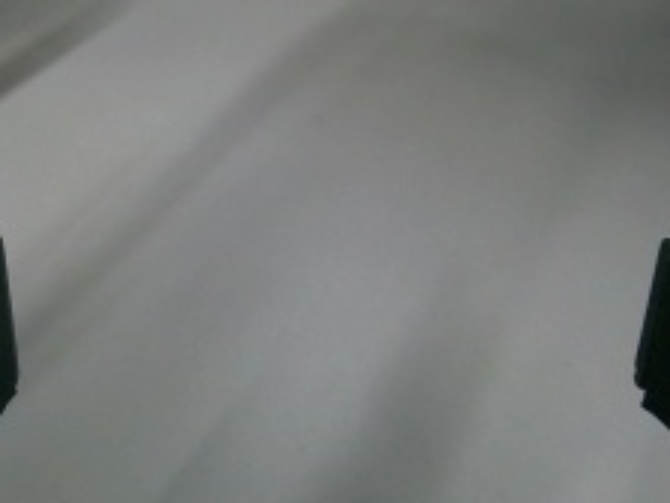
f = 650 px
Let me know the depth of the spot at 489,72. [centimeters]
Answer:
24.8 cm
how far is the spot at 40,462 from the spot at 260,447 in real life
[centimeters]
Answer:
4.8 cm
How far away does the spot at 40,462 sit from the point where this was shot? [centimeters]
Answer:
13.7 cm
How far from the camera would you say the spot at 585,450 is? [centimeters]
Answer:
16.4 cm
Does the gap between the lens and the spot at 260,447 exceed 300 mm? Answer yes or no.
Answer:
no
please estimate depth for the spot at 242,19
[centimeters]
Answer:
24.2 cm
